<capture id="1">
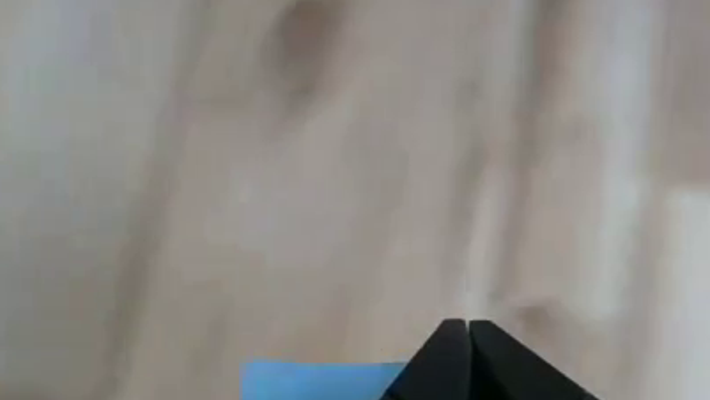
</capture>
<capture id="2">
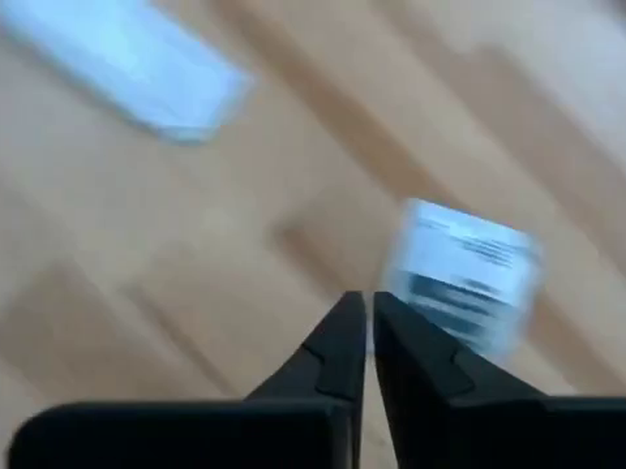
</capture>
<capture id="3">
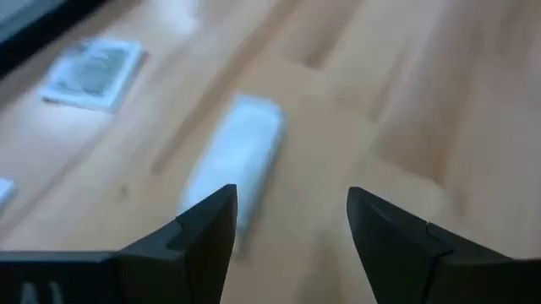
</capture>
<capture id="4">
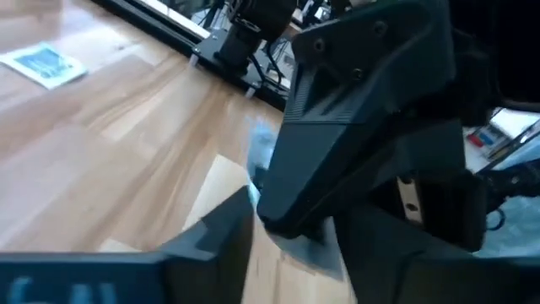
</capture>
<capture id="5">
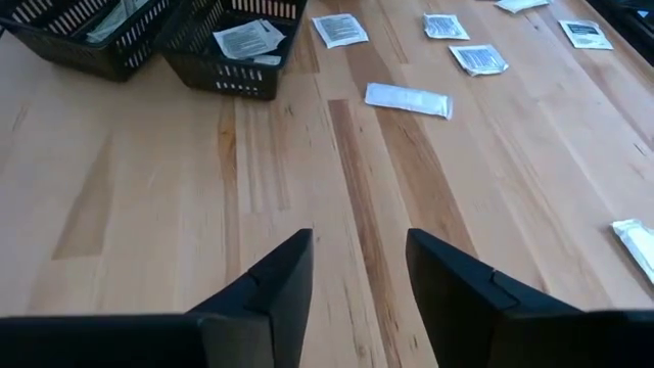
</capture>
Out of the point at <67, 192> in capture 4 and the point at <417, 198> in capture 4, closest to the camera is the point at <417, 198> in capture 4.
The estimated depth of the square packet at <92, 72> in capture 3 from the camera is 0.183 meters.
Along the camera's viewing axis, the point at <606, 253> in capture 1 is 0.170 meters out.
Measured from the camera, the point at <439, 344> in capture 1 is 0.090 meters away.
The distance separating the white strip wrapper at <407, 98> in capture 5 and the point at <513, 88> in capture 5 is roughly 0.125 meters.
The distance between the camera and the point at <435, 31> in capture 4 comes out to 0.082 meters.
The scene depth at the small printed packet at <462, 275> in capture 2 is 0.152 meters.
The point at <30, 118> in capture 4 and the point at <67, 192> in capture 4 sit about 0.080 meters from each other.
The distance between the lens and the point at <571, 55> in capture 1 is 0.181 meters.
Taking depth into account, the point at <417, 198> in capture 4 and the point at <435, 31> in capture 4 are 0.083 meters apart.
